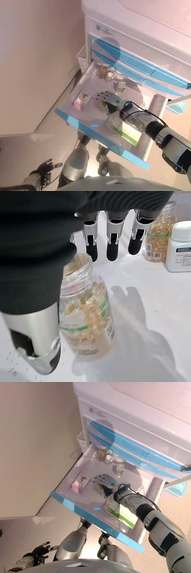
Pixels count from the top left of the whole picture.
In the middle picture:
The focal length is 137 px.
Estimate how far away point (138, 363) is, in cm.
13.2
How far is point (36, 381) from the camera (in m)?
0.138
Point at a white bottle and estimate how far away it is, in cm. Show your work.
Position in the image: (182, 243)
Endpoints: (181, 271), (188, 221)
Size in pixels = sqrt((188 - 181)^2 + (271 - 221)^2) = 50 px
True size ≈ 7.4 cm
Depth = focal length * true size / size in pixels = 137 * 7.4 / 50 = 20.3 cm
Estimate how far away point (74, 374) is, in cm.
13.6
